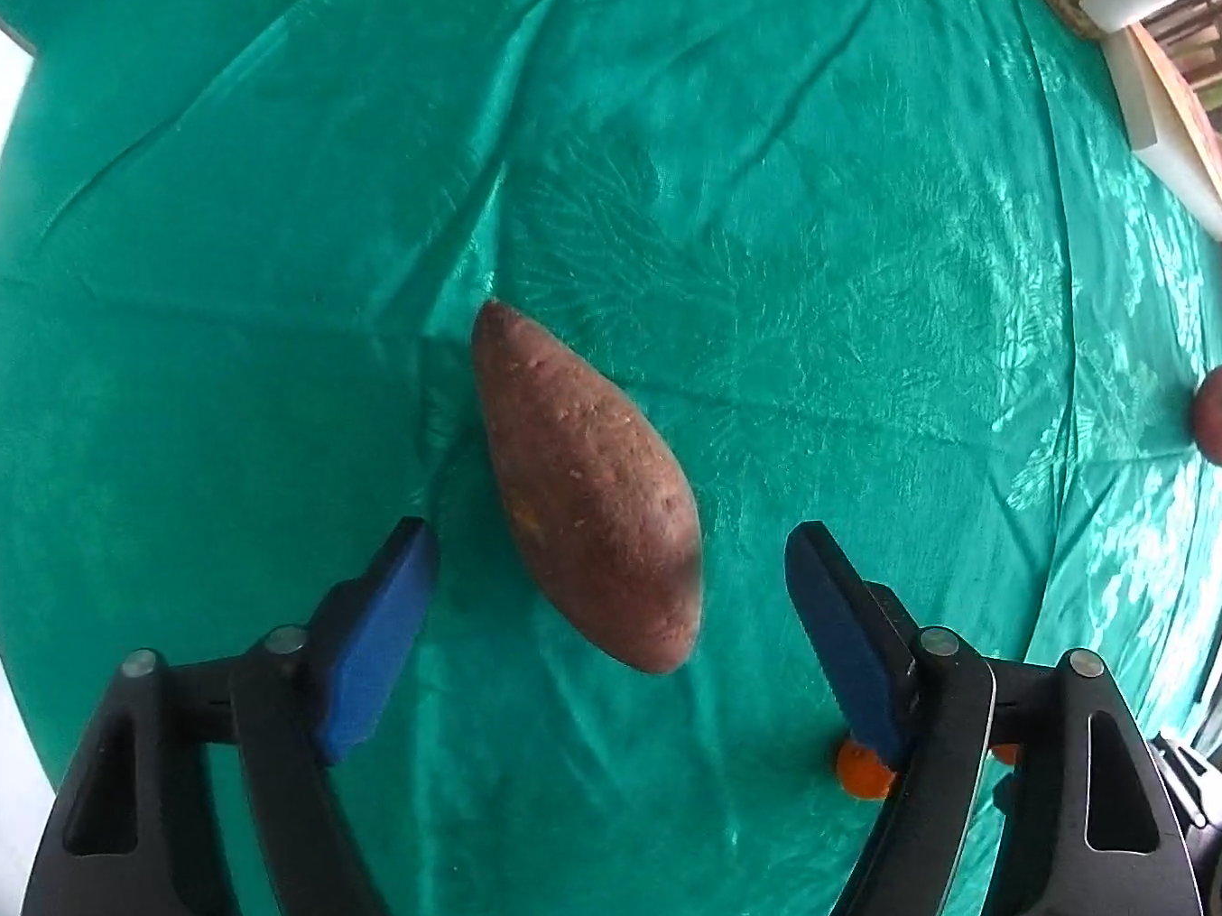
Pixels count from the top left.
- Distance from camera: which is greater, the small orange at 863,767 or the sweet potato at 587,495?
- the small orange
- Need depth of the green tablecloth at 796,189 from the camera. Spell it out.
- six inches
- How far from the small orange at 863,767 is the green tablecloth at 796,189? Spell it out.
- seven inches
